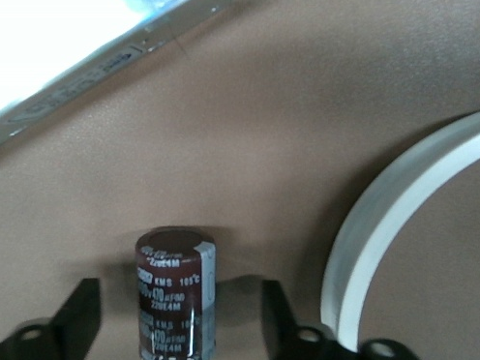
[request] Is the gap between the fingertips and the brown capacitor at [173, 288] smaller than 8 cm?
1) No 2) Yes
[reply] 2) Yes
